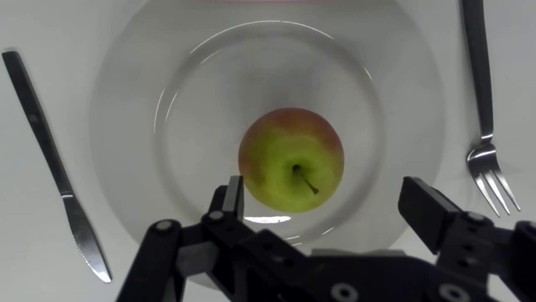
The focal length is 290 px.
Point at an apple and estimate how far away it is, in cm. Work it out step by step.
Location: (290, 155)
Endpoints: (238, 160), (344, 160)
Apparent size = 344 − 238 = 106 px
True size ≈ 6.3 cm
Distance = focal length × true size ÷ apparent size = 290 × 6.3 ÷ 106 = 17.2 cm
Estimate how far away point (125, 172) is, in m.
0.213
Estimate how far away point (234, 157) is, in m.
0.228
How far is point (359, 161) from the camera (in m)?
0.233
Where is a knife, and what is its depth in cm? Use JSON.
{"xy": [53, 163], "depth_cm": 22.9}
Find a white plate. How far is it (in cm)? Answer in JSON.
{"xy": [121, 126], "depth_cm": 20.4}
